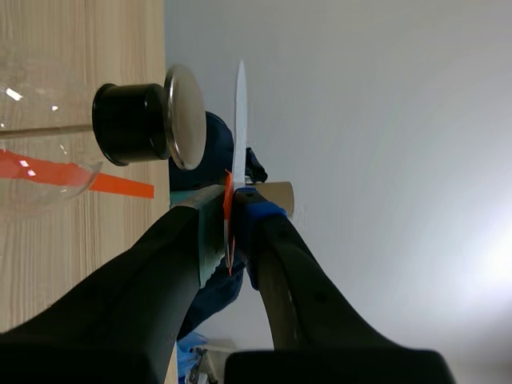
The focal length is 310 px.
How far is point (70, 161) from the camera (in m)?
0.29
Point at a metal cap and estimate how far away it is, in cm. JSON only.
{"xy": [186, 134], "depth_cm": 14.2}
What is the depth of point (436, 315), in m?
1.73
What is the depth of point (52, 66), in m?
0.27
